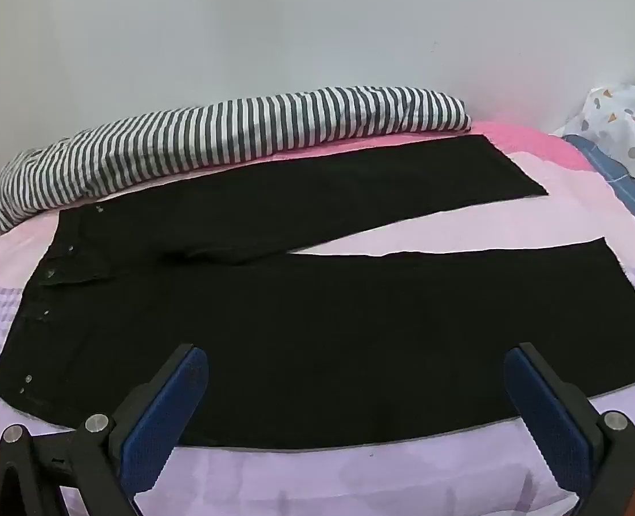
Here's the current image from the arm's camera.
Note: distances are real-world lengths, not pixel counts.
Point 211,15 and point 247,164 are 30.8 cm apart.
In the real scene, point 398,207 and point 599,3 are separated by 75.4 cm, point to point.
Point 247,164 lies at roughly 54.3 cm from the camera.
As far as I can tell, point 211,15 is 51.7 cm from the camera.
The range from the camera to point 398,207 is 43.7 cm.
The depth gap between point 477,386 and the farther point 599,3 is 19.8 cm.
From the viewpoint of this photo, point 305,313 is 32.8 cm away.
